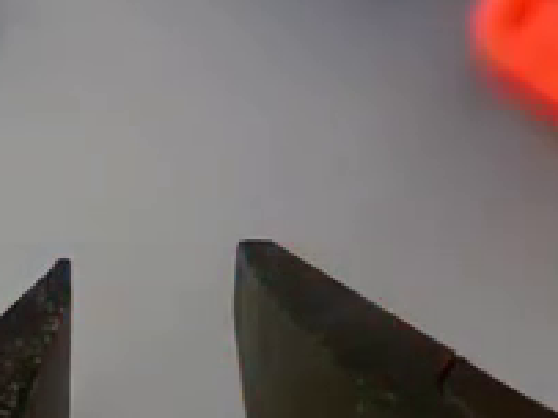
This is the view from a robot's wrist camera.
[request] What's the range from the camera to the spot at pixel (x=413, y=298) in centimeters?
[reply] 24 centimeters
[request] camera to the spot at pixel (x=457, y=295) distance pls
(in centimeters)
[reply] 24 centimeters
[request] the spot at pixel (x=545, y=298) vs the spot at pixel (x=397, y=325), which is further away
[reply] The spot at pixel (x=545, y=298)
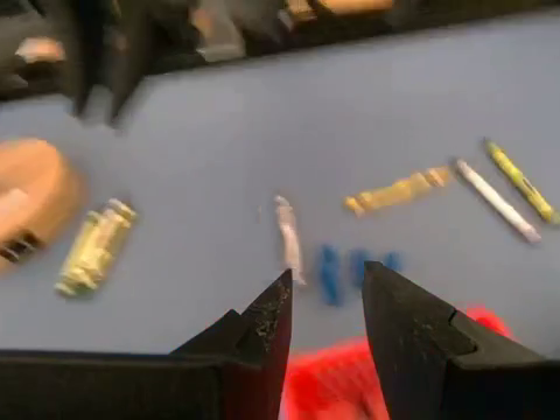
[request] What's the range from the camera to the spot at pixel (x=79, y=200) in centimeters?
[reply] 36 centimeters
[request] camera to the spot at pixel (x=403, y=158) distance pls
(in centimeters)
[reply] 33 centimeters
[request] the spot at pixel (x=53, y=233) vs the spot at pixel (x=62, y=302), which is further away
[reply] The spot at pixel (x=53, y=233)
